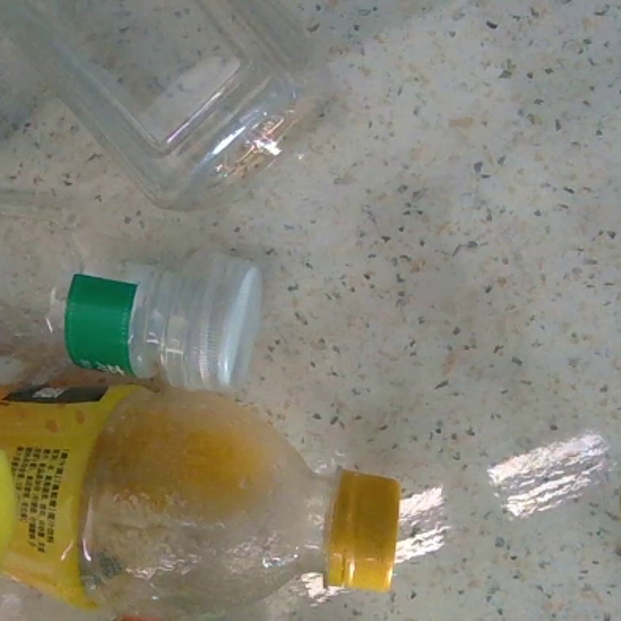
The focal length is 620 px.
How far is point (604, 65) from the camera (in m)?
0.185
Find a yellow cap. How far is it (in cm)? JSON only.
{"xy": [364, 511], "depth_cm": 16.6}
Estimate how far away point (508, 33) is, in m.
0.189
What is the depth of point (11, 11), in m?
0.160
